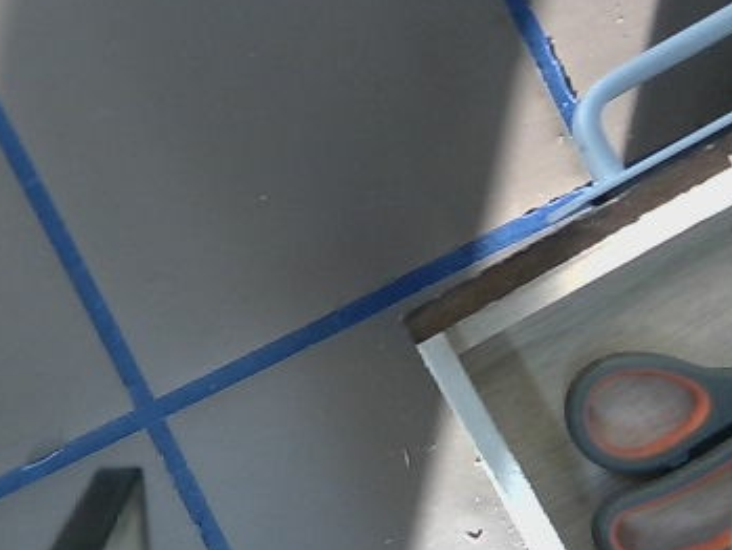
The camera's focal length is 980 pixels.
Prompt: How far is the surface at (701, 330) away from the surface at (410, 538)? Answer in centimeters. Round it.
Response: 18 centimeters.

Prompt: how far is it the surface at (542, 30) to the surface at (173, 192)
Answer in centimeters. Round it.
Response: 18 centimeters.

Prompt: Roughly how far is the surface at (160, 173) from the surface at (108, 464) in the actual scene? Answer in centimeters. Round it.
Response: 13 centimeters.

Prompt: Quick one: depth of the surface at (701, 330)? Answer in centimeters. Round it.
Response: 34 centimeters.

